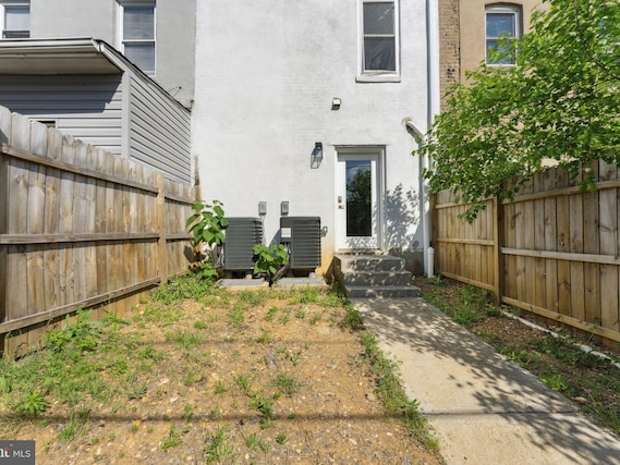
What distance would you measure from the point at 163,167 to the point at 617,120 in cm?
595

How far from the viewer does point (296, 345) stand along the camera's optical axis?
2.91 meters

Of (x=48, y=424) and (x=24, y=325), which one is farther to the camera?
(x=24, y=325)

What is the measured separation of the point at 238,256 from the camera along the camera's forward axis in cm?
530

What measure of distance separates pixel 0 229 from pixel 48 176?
62 centimetres

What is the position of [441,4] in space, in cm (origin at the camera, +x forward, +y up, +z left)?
(614, 467, -270)

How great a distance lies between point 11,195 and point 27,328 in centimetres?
110

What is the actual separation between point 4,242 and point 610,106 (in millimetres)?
5242

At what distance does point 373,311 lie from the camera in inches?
153

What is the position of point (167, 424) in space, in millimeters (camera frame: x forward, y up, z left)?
(1817, -1172, 872)

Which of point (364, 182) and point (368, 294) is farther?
point (364, 182)

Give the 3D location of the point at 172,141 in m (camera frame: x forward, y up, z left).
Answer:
(5.48, 1.68, 2.53)

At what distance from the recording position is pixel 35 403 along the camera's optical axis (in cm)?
185

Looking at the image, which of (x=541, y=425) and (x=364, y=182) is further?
(x=364, y=182)

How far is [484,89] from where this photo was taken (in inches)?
140

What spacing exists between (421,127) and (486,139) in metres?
2.48

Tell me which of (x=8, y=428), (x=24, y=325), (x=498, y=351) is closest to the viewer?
(x=8, y=428)

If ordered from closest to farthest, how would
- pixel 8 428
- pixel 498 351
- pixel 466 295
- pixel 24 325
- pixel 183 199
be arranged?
pixel 8 428 → pixel 24 325 → pixel 498 351 → pixel 466 295 → pixel 183 199

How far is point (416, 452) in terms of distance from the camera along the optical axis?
1.65 m

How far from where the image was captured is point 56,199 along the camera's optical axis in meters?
2.75

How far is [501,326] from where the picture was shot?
348cm

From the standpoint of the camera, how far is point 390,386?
2224mm

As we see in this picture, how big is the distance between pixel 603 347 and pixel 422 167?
4123mm
